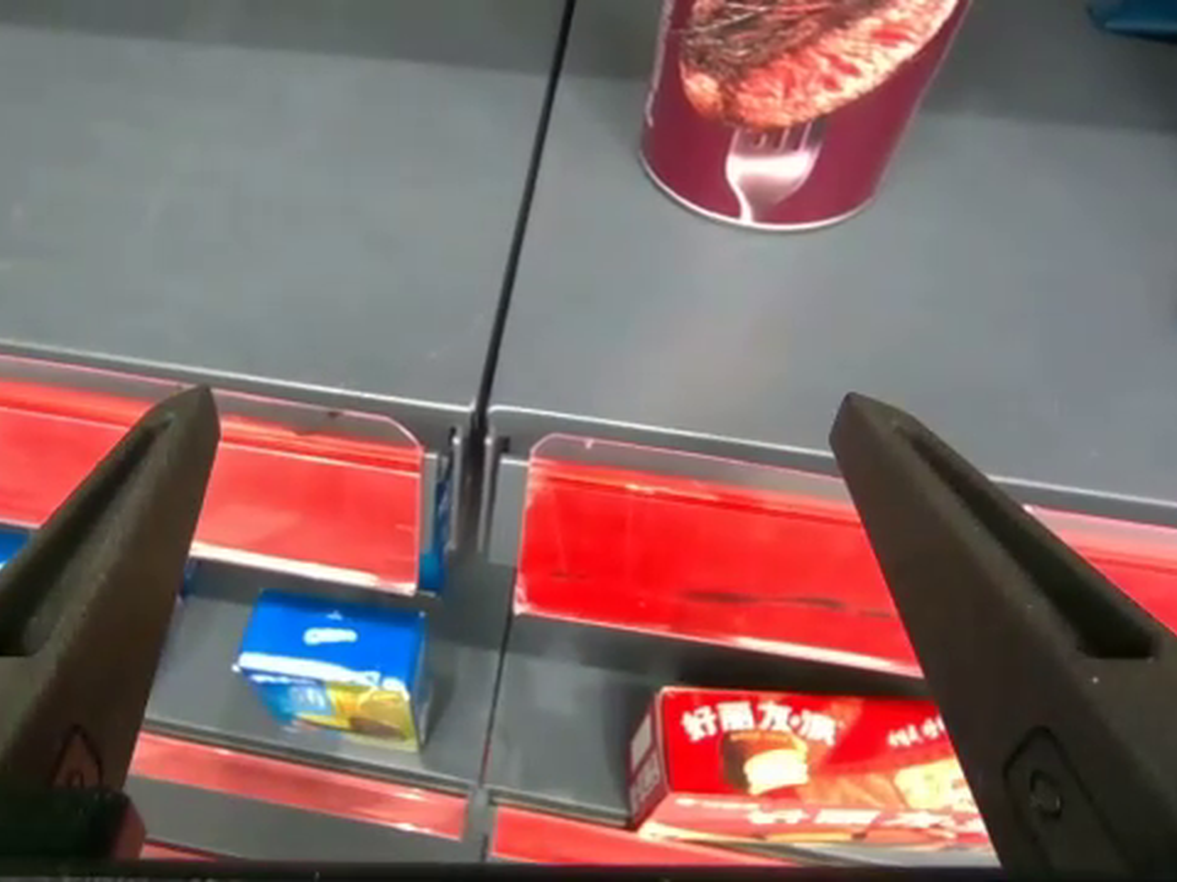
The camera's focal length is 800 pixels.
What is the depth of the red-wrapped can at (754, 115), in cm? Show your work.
Actual span ≈ 6.8 cm
Edge pixels: (646, 115), (913, 115)
Apparent span = 913 − 646 = 267 px
Distance from the camera = focal length × actual span ÷ apparent span = 800 × 6.8 ÷ 267 = 20.4 cm
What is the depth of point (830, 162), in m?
0.21
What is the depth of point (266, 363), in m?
0.20
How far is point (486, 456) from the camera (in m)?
0.19
